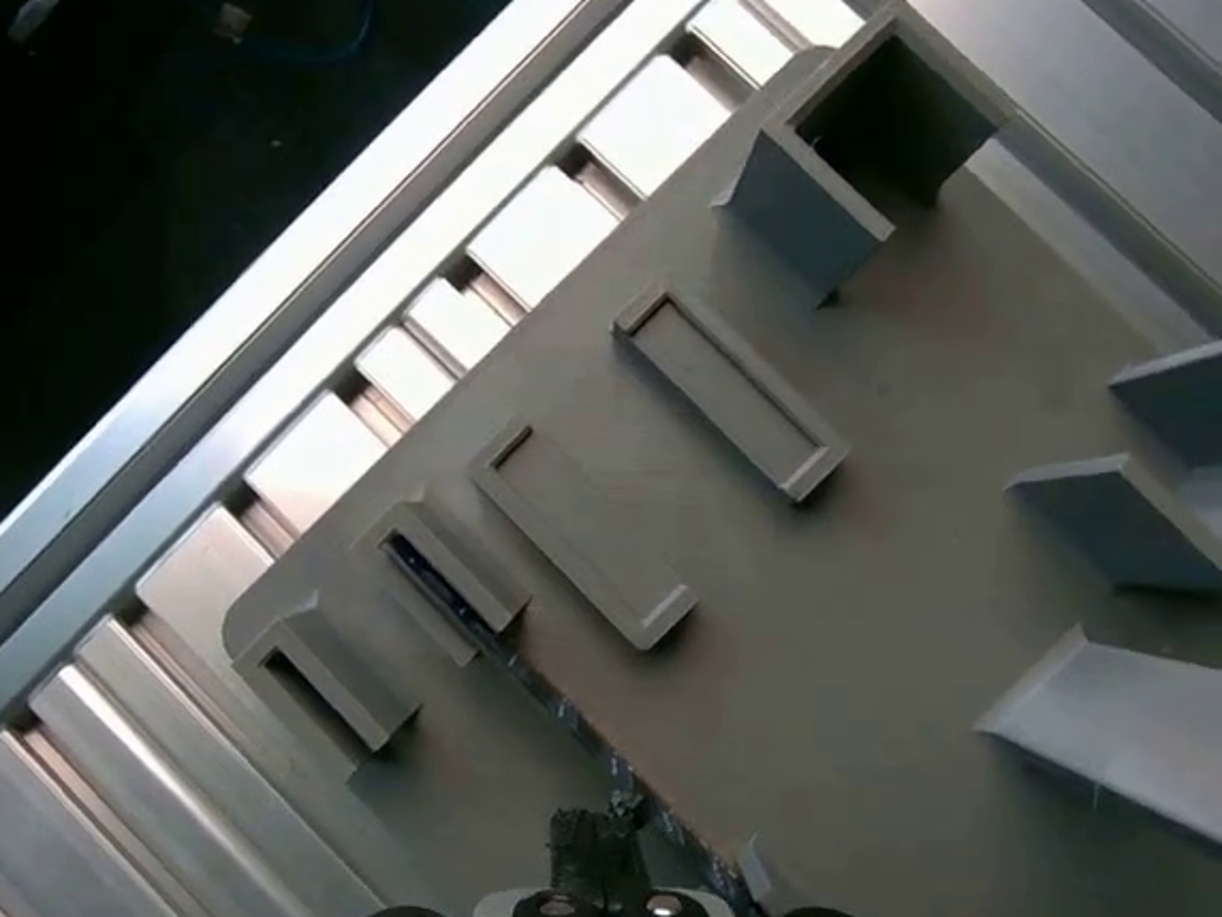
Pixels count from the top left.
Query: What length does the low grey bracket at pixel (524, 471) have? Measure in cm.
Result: ~5.7 centimeters.
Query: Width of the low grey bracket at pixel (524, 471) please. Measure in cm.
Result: ~1.8 centimeters.
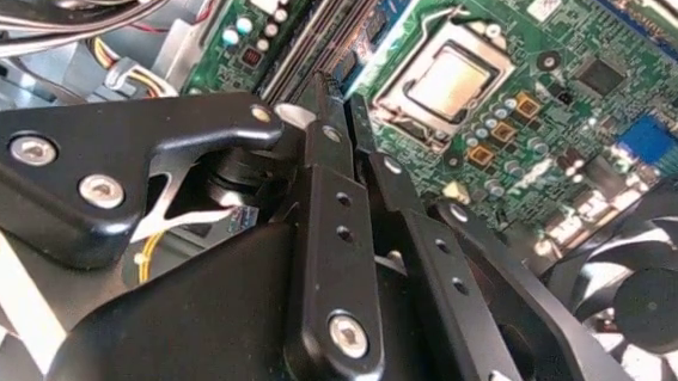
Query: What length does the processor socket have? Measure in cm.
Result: ~7.2 centimeters.
